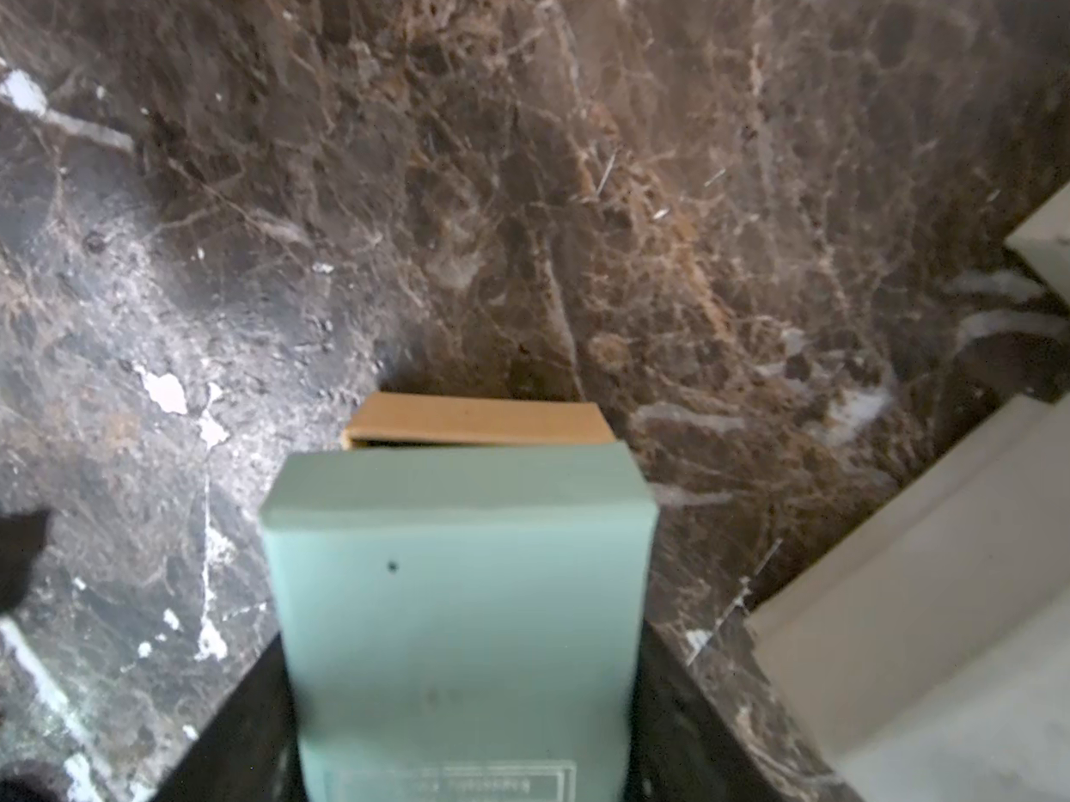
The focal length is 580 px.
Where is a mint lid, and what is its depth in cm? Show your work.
Location: (461, 522)
Edge pixels: (284, 647), (639, 641)
Size in the image = √((639 - 284)² + (647 - 641)²) = 355 px
Real size ≈ 4.6 cm
Distance from the camera = focal length · real size / size in the image = 580 · 4.6 / 355 = 7.5 cm
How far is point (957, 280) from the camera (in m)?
0.12
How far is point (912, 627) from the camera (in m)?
0.10
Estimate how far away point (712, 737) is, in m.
0.07
